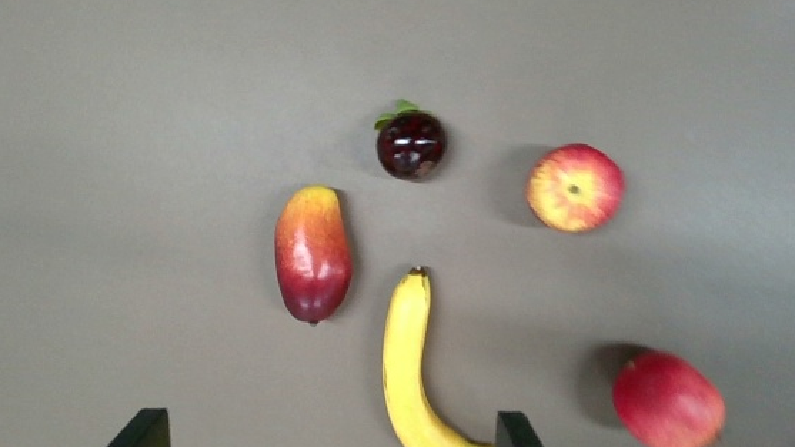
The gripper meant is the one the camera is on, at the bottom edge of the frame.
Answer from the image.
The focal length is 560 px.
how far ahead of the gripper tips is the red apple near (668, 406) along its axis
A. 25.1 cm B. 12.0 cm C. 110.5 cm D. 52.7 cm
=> A
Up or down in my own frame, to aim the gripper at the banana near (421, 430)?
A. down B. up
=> A
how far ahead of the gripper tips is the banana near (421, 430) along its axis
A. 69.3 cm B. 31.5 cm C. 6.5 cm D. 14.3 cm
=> B
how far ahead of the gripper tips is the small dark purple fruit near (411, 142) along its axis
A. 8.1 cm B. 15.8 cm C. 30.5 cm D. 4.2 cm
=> C
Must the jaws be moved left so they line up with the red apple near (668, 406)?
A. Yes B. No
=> B
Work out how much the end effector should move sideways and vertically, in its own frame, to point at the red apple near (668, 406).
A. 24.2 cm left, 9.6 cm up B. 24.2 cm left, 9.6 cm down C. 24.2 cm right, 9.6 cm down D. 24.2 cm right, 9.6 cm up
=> C
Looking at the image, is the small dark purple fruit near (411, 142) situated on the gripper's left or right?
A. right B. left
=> A
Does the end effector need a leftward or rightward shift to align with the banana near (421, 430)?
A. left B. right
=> B
